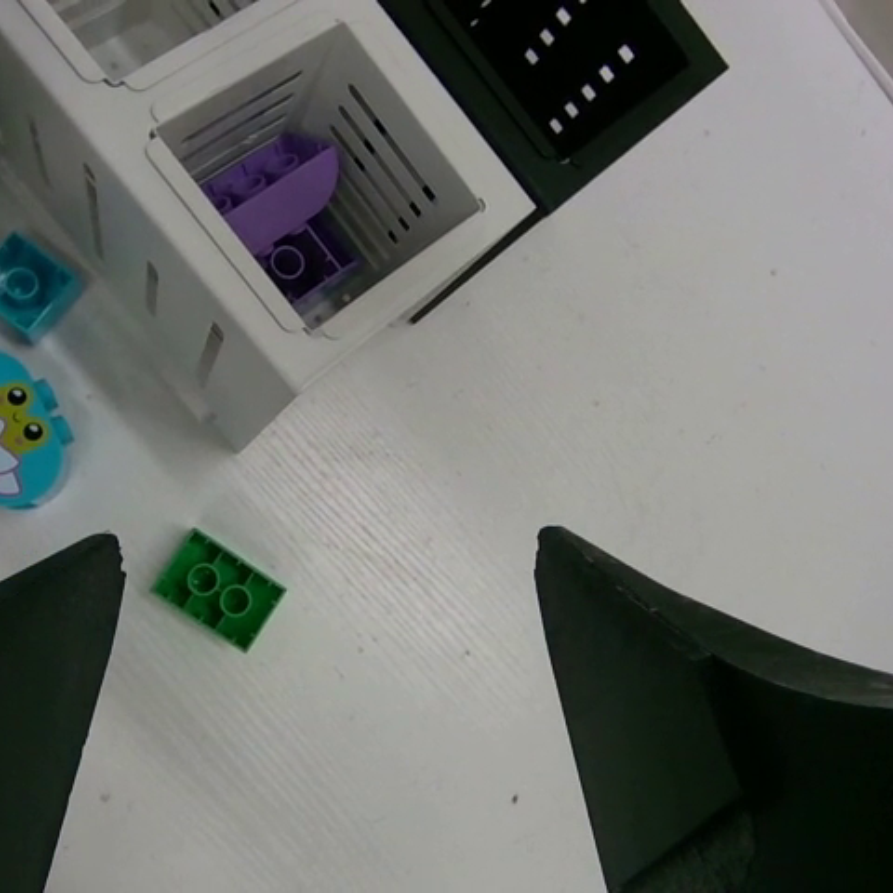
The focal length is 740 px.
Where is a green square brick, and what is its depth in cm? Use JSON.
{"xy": [207, 581], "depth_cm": 31.2}
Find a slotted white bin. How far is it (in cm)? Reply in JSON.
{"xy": [116, 103], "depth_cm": 20.8}
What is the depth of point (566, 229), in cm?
39.9
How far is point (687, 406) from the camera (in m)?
0.406
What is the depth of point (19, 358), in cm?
31.6
